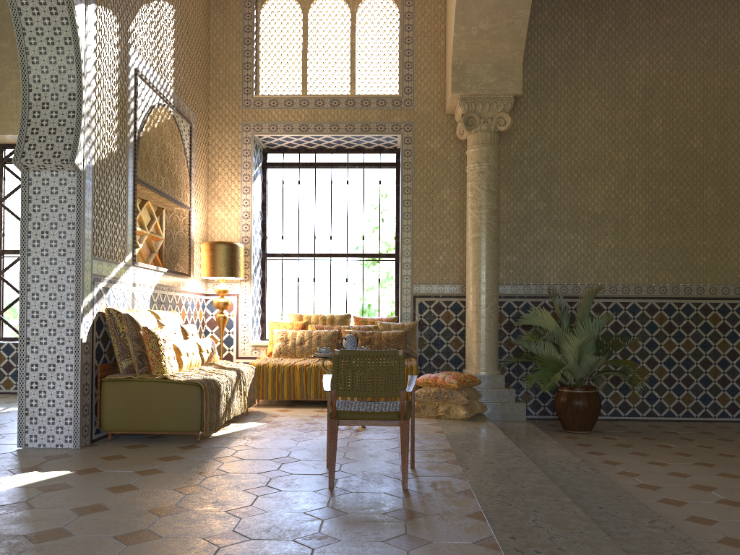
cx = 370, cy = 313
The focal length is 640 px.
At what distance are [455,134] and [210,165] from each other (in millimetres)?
4678

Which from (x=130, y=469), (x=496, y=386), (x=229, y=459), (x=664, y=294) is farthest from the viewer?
(x=664, y=294)

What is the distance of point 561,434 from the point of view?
10.4 metres

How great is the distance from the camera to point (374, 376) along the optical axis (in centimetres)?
560

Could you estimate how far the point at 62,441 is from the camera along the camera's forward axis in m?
7.12

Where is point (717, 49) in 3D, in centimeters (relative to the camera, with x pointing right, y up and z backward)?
(648, 491, -1191)

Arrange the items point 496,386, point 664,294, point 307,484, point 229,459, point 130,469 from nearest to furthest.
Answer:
point 307,484 < point 130,469 < point 229,459 < point 496,386 < point 664,294

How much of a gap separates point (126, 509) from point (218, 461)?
1709 millimetres

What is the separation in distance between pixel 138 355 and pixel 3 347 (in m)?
6.21

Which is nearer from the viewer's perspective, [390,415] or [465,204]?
[390,415]

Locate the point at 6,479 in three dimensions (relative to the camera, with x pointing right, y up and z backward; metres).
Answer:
(-3.28, -1.50, -5.76)

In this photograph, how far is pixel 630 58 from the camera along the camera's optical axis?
12.0 metres

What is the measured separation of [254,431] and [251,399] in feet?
5.15

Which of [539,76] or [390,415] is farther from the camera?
[539,76]

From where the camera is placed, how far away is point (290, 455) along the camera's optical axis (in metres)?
6.87

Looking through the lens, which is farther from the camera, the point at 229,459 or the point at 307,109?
the point at 307,109

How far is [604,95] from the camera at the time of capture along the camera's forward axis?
12.0 m

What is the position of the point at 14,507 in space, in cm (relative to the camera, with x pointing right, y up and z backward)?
(-273, -149, -492)

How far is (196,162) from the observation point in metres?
11.5

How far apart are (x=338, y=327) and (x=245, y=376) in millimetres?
2547

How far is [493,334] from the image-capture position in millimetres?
11108

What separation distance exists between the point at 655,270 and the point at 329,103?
22.5 feet

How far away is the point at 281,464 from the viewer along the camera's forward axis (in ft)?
21.2
